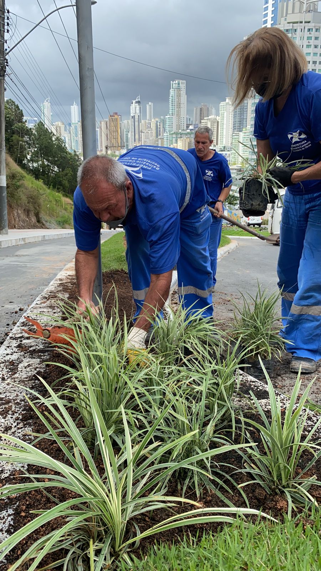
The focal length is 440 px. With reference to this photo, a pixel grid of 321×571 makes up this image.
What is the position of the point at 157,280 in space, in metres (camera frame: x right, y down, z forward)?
(-0.02, -0.03, 2.50)

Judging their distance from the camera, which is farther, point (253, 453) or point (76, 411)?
point (76, 411)

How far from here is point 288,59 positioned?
8.51ft

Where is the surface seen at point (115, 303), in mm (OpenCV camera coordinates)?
(-407, 160, 4004)

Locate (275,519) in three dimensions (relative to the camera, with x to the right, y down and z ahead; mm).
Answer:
(374, 760, 1434)

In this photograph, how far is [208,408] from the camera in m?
2.14

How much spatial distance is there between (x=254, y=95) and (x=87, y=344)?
2010 millimetres

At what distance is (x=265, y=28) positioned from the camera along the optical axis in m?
2.67

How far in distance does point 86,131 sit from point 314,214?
1878mm

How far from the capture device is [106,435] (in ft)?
4.56

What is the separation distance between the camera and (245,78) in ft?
9.11

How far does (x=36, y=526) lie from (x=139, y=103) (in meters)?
71.9

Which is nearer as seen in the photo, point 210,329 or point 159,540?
point 159,540

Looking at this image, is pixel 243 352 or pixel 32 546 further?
pixel 243 352

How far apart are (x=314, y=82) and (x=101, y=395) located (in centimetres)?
225

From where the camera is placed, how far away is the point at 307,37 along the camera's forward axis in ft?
202

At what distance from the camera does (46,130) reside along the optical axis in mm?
52312

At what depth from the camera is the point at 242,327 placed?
10.2ft

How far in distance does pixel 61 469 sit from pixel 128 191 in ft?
5.24

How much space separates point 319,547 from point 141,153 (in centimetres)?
244

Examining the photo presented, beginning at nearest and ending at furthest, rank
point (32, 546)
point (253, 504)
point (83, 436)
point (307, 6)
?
point (32, 546) < point (253, 504) < point (83, 436) < point (307, 6)

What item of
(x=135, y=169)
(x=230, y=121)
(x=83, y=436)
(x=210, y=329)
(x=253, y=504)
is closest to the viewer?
(x=253, y=504)

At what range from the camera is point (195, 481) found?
1581 millimetres
